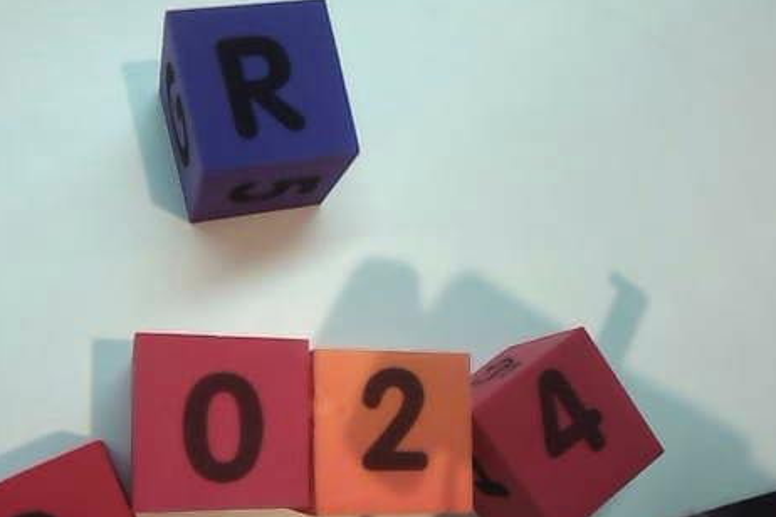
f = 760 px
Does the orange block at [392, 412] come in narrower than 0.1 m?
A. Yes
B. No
A
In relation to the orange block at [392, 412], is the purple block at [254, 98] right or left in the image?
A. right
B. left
B
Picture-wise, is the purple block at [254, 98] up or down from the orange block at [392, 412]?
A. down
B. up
B
